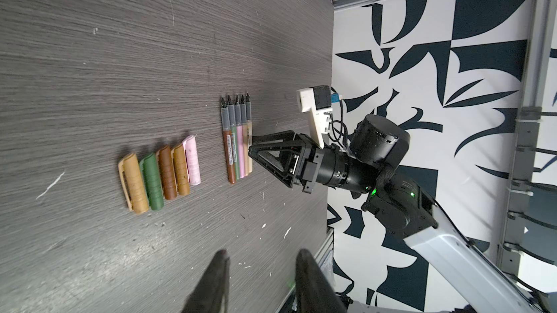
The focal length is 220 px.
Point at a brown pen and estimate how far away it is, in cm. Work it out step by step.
Position in the image: (223, 109)
Edges: (223, 98), (233, 183)
Size in the image = √((233 - 223)² + (183 - 98)²) = 86 px
Physical size ≈ 12.2 cm
Depth = focal length × physical size / size in the image = 220 × 12.2 / 86 = 31.2 cm
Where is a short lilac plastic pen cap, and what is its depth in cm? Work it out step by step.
Position in the image: (190, 142)
Edges: (187, 136), (196, 184)
Size in the image = √((196 - 187)² + (184 - 136)²) = 49 px
Physical size ≈ 5.8 cm
Depth = focal length × physical size / size in the image = 220 × 5.8 / 49 = 26.0 cm
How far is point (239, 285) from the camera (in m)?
0.39
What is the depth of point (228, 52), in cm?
32.7
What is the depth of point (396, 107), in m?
0.68
